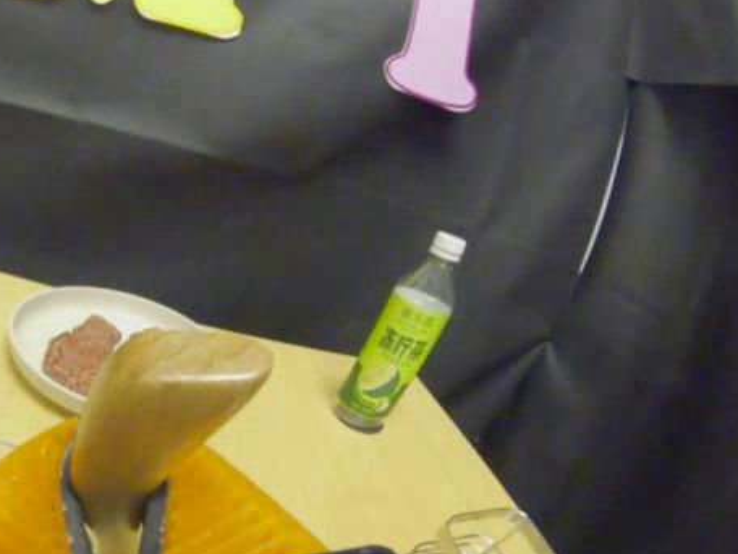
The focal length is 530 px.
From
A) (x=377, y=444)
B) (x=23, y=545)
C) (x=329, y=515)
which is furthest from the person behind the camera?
(x=377, y=444)

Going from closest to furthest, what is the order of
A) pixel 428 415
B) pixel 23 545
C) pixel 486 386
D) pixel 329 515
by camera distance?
pixel 23 545 → pixel 329 515 → pixel 428 415 → pixel 486 386

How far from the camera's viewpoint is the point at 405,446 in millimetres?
512

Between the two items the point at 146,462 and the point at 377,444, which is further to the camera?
the point at 377,444

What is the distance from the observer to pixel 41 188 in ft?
1.818

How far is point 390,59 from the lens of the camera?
0.716 m

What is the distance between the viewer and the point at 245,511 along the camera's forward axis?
0.326 feet

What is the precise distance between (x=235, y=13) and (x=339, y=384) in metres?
0.551

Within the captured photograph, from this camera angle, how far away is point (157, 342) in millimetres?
95

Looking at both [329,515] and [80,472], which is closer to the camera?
[80,472]

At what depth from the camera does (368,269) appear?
2.639 feet

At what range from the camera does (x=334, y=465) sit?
0.430 meters

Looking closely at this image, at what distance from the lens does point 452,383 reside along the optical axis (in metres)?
0.954

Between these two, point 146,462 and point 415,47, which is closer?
point 146,462

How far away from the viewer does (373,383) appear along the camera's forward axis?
1.615ft

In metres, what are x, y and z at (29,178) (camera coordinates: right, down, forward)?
(-0.422, -0.142, 0.542)

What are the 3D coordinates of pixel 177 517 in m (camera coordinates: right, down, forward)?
(-0.033, 0.057, 0.092)

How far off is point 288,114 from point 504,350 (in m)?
0.626

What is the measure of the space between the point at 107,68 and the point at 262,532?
65.4 centimetres

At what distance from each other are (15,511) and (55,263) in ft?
2.080

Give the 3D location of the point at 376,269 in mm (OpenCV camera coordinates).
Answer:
(12, -12, 810)

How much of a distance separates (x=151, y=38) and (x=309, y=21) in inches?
9.01

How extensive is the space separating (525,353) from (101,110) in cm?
89.3
